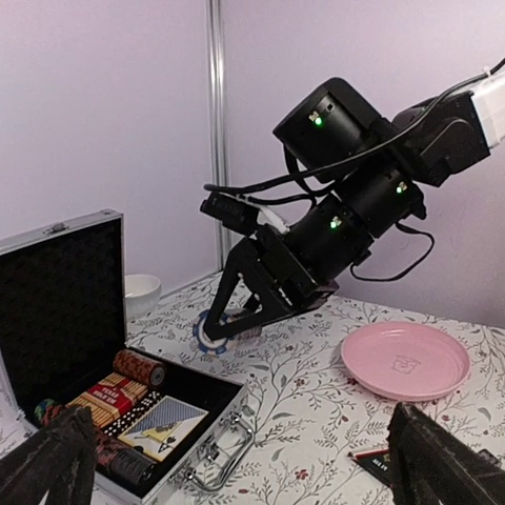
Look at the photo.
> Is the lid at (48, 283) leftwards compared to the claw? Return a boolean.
true
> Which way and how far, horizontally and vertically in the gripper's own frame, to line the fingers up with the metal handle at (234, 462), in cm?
left by 0.8 centimetres, down by 26.1 centimetres
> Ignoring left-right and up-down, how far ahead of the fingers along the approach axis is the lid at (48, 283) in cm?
approx. 25.3 centimetres
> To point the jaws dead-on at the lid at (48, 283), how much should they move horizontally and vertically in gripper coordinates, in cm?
left by 22.1 centimetres, down by 10.9 centimetres
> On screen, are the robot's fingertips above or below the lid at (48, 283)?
below
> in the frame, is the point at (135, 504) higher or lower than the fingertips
lower
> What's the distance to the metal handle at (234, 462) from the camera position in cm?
approx. 33.3 centimetres
